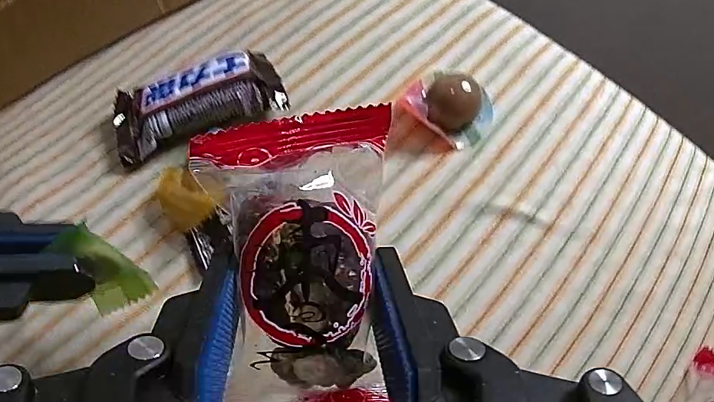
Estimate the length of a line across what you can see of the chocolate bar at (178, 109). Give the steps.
Real span ≈ 8.2 cm
Edges: (114, 135), (276, 71)
Span in pixels = √((276 − 114)² + (135 − 71)²) = 174 px
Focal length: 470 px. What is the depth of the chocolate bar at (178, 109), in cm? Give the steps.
Depth = focal length × real span / span in pixels = 470 × 8.2 / 174 = 22.1 cm
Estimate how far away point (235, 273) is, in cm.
10.5
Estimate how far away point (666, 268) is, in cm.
15.5
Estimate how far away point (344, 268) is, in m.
0.102
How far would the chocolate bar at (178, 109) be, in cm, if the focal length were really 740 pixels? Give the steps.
Depth = focal length × real span / span in pixels = 740 × 8.2 / 174 = 34.9 cm
